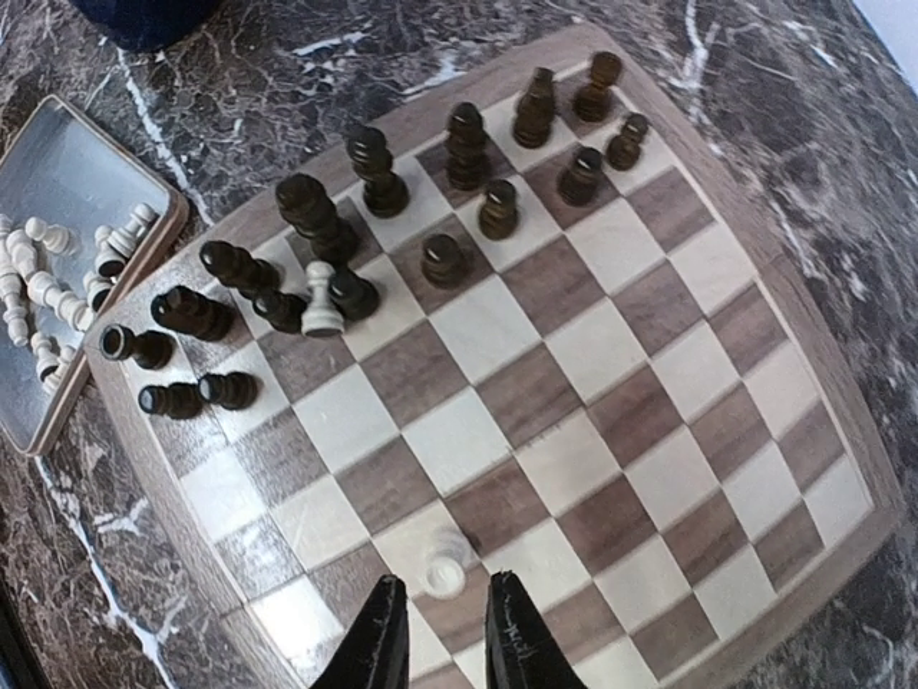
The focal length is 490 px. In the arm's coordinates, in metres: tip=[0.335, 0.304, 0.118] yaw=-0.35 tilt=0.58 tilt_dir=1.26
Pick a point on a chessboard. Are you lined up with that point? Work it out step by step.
Chessboard: at (628, 408)
Going straight down, the gripper lands at: (452, 518)
Error right in the image: about 0.065 m
Error up in the image: about 0.039 m
Image right, in the arm's axes = (cos(yaw), sin(yaw)) = (cos(-0.35), sin(-0.35)) = (0.939, -0.343)
Image up, in the arm's axes = (-sin(yaw), cos(yaw)) = (0.343, 0.939)
Move = error right * image right + error up * image up = 0.065 * (0.939, -0.343) + 0.039 * (0.343, 0.939) = (0.074, 0.014) m
New position = tip + move = (0.335, 0.304) + (0.074, 0.014) = (0.409, 0.318) m
Distance to move = sqrt(0.074^2 + 0.014^2) = 0.075 m
Lined up (within 0.02 m)? 0.075 >= 0.02, so no
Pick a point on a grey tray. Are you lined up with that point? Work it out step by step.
Grey tray: at (68, 175)
Going straight down, the gripper lands at: (452, 518)
Error right in the image: about -0.233 m
Error up in the image: about 0.172 m
Image right, in the arm's axes = (cos(yaw), sin(yaw)) = (cos(-0.35), sin(-0.35)) = (0.939, -0.343)
Image up, in the arm's axes = (-sin(yaw), cos(yaw)) = (0.343, 0.939)
Move = error right * image right + error up * image up = -0.233 * (0.939, -0.343) + 0.172 * (0.343, 0.939) = (-0.160, 0.241) m
New position = tip + move = (0.335, 0.304) + (-0.160, 0.241) = (0.175, 0.545) m
Distance to move = sqrt((-0.160)^2 + 0.241^2) = 0.289 m
Lined up (within 0.02 m)? 0.289 >= 0.02, so no
